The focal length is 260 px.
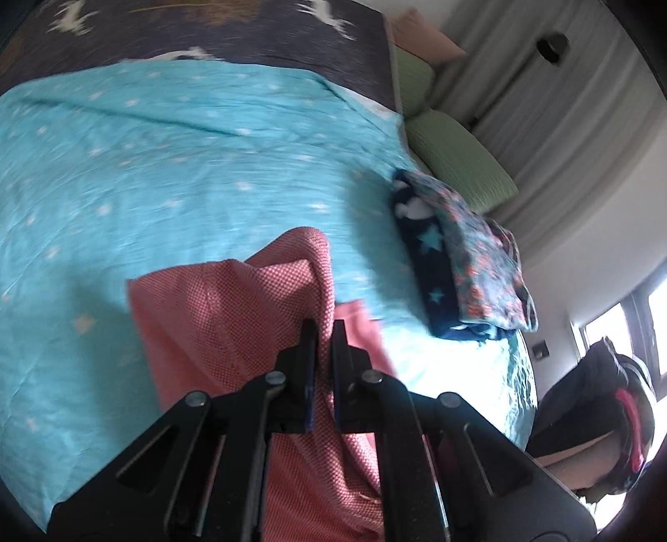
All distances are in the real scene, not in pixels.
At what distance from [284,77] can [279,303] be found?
72.0 centimetres

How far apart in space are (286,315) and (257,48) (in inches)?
31.87

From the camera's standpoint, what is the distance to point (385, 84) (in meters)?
0.787

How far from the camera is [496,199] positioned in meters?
0.773

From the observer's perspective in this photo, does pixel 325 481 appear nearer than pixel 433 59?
Yes

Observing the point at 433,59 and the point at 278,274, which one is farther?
the point at 433,59

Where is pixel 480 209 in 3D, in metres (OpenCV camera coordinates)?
(0.571, -0.195, 0.787)

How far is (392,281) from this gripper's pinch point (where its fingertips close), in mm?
258

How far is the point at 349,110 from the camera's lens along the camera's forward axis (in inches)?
27.93

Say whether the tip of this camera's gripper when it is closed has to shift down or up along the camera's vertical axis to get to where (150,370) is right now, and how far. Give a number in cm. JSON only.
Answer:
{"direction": "down", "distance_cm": 5.9}

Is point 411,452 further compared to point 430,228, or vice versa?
point 430,228

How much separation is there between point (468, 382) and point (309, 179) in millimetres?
430

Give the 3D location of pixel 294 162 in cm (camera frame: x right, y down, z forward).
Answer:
(-5.0, -18.1, 43.3)

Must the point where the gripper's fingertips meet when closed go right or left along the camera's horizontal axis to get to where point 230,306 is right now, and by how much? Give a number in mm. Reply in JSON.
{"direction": "left", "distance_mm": 52}

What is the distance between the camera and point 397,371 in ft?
0.910

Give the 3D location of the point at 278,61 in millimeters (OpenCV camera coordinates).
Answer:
(-133, -607, 586)

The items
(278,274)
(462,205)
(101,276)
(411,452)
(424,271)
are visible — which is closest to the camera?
(411,452)

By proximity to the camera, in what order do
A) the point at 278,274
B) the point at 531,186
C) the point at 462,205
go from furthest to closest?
the point at 531,186
the point at 462,205
the point at 278,274

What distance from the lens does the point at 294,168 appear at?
0.419 meters

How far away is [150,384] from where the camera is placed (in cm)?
16.8

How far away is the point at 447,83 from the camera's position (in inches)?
37.89

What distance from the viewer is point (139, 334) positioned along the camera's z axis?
0.187m

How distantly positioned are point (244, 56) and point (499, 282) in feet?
2.693

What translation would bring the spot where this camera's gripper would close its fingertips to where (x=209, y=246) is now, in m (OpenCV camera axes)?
(-0.128, -0.055, 0.140)

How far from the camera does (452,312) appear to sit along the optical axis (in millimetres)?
311

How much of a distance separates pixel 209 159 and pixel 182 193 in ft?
0.320

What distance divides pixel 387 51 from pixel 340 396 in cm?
116.2
